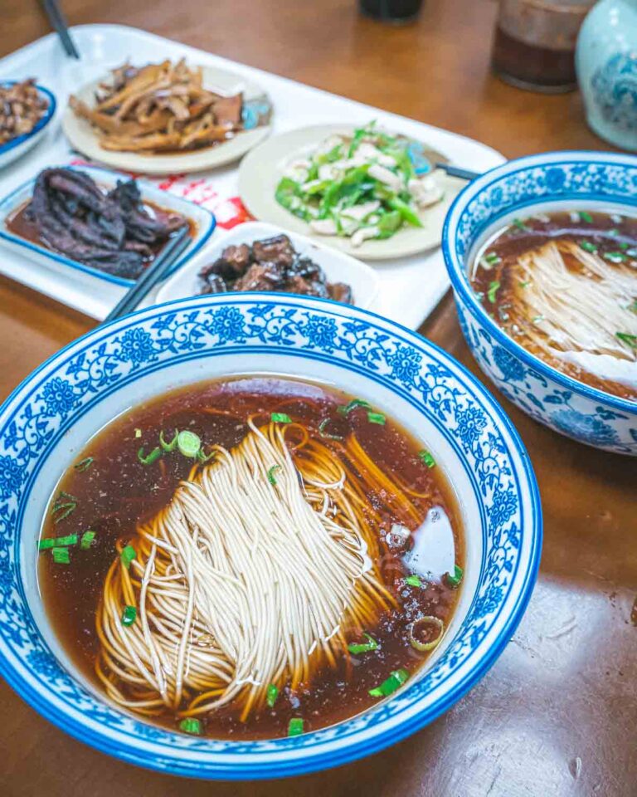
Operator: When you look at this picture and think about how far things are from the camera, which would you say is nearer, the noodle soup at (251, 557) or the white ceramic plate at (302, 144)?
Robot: the noodle soup
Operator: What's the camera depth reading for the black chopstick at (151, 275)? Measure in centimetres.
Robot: 57.0 centimetres
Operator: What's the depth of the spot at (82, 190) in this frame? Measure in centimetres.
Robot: 60.9 centimetres
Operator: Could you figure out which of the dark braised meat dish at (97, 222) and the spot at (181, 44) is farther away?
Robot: the spot at (181, 44)
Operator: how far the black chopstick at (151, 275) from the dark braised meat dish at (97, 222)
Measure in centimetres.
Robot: 6.5 centimetres
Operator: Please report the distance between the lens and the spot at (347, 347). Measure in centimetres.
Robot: 46.1 centimetres
